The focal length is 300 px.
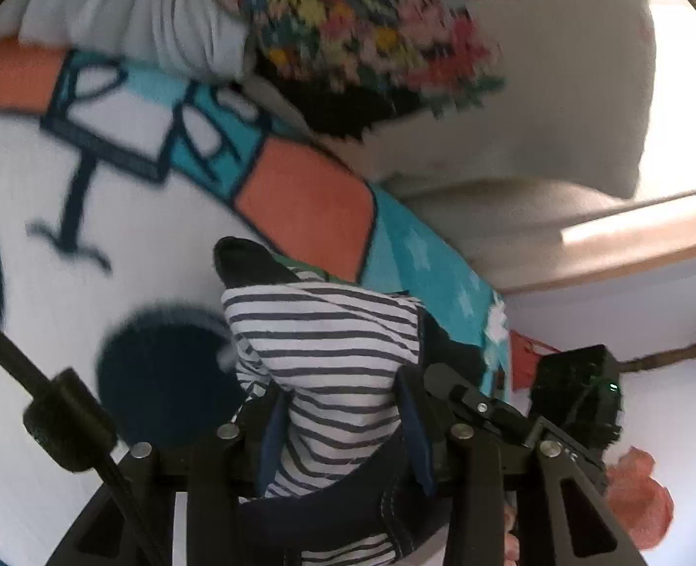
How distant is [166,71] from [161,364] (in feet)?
0.606

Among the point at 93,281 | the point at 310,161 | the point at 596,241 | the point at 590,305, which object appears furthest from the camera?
the point at 590,305

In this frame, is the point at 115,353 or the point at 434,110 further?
the point at 434,110

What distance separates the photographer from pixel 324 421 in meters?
0.109

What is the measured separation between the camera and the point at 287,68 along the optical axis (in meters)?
0.145

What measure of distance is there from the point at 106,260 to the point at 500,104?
22.3 centimetres

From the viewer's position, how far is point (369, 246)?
0.874 ft

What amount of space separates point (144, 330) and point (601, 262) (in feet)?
2.323

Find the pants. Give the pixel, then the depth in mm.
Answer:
(328, 352), 110 mm

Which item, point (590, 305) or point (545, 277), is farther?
point (590, 305)

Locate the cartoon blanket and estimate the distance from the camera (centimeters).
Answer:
[103,200], 10.9 centimeters

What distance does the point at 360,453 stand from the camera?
4.37 inches

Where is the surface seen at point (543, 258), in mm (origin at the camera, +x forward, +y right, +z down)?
(501, 385, -50)

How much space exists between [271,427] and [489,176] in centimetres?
25.4

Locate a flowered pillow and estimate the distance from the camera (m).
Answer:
(519,88), 0.117 m

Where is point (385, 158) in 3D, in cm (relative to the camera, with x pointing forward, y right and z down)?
(23.0, 3.1, -10.1)

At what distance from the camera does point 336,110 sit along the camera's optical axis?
0.567ft

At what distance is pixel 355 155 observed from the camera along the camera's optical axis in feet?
0.762

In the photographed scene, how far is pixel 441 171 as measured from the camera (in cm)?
24.4

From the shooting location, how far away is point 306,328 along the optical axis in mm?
111
